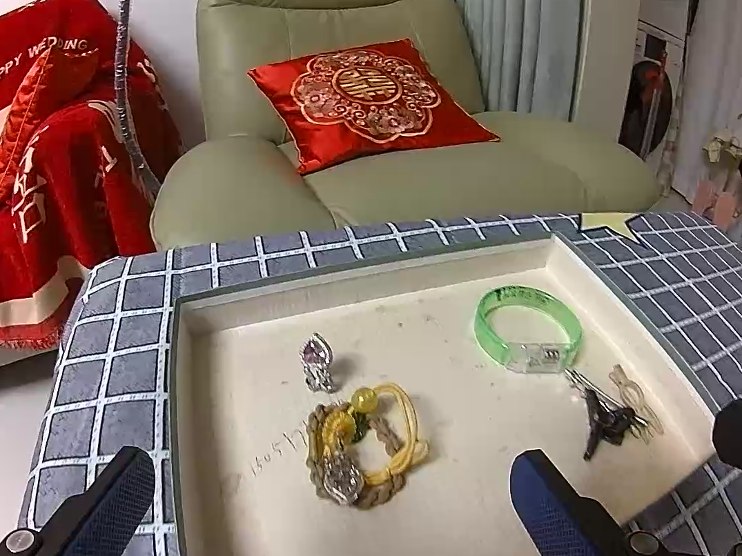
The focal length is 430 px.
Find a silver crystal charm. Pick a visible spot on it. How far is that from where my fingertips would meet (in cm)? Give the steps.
Where the fingertips would meet: at (329, 439), depth ≈ 13.1 cm
Silver crystal charm: at (315, 356), depth ≈ 22.8 cm
Ahead = object depth - fingertip depth = 22.8 - 13.1 = 9.7 cm
Right of the fingertips ≈ -0.7 cm
Down from the fingertips ≈ -2.0 cm
Straight-line distance = √(ahead² + right² + down²) = √(9.7² + (-0.7)² + (-2.0)²) = 9.9 cm
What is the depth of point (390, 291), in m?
0.296
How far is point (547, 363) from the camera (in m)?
0.235
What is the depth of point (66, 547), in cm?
6.3
